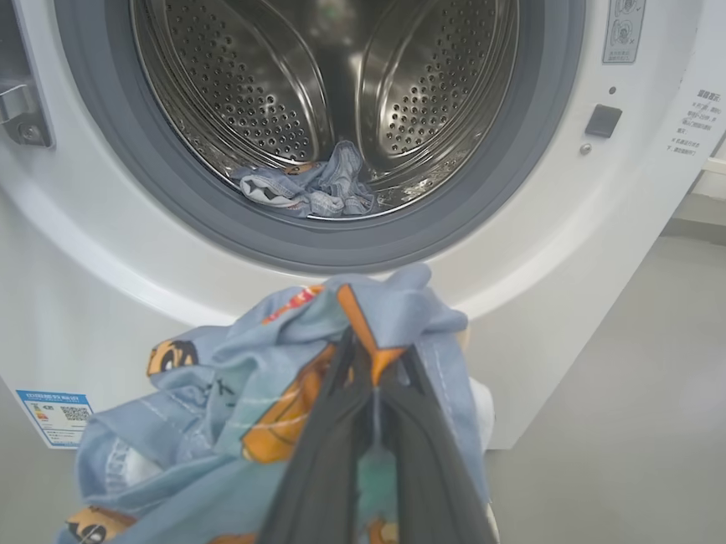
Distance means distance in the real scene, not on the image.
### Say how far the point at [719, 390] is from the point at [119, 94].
0.943 m

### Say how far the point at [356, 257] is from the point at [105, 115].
0.195 m

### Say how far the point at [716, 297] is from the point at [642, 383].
0.457 m

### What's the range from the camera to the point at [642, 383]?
0.671 m

